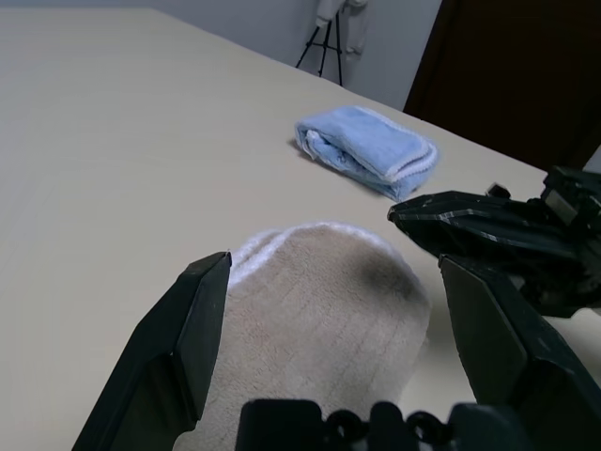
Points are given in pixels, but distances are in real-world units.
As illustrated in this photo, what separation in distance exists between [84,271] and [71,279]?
0.01 metres

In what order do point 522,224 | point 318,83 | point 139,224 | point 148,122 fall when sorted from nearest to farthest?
point 522,224 → point 139,224 → point 148,122 → point 318,83

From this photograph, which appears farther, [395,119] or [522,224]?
[395,119]

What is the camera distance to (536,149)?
5.733 feet

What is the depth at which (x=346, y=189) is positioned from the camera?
418 millimetres

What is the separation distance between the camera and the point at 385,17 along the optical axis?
2008mm

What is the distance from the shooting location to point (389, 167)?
15.50 inches

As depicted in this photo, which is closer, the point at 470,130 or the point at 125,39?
the point at 125,39

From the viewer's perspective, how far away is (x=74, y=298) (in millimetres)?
249

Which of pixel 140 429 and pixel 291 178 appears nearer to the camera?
pixel 140 429

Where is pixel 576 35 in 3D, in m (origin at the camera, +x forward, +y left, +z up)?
(1.488, -1.137, 0.796)

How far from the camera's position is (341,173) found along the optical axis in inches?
17.51

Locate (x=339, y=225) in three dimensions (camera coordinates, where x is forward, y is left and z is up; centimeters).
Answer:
(23.4, -2.5, 0.2)

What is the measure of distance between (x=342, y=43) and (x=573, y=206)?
2294mm

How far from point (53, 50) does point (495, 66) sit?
178.6 centimetres

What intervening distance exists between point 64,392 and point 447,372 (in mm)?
238

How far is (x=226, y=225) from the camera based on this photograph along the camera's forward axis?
335 mm

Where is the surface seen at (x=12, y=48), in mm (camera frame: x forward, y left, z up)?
(602, 475, 299)

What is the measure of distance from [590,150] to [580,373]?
202.1 cm

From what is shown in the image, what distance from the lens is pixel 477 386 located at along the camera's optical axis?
0.295 feet

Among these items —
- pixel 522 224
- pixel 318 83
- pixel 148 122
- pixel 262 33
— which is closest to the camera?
pixel 522 224

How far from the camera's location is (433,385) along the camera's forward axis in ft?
0.80

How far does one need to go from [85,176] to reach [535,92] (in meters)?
1.91
